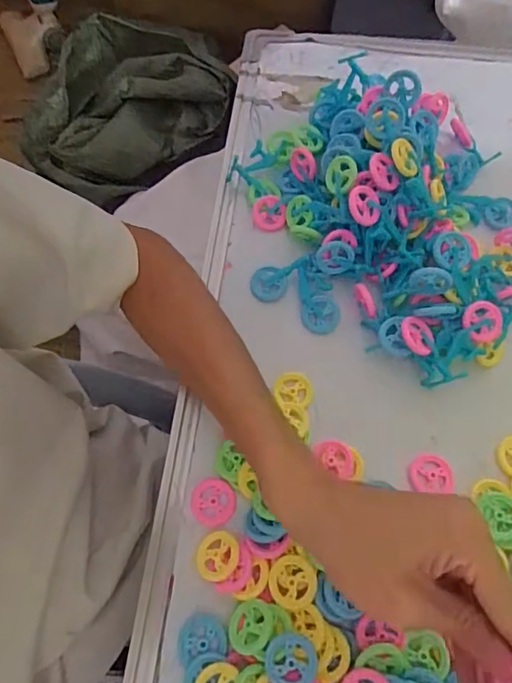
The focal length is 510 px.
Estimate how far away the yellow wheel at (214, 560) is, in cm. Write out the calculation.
Endpoints: (217, 530), (217, 583)
Physical size ≈ 3.4 cm
Size in pixels = 583 − 530 = 53 px
Distance = focal length × physical size ÷ size in pixels = 510 × 3.4 ÷ 53 = 32.7 cm
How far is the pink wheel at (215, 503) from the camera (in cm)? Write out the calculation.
Endpoints: (212, 477), (212, 528)
Physical size ≈ 3.5 cm
Size in pixels = 528 − 477 = 51 px
Distance = focal length × physical size ÷ size in pixels = 510 × 3.5 ÷ 51 = 35.0 cm
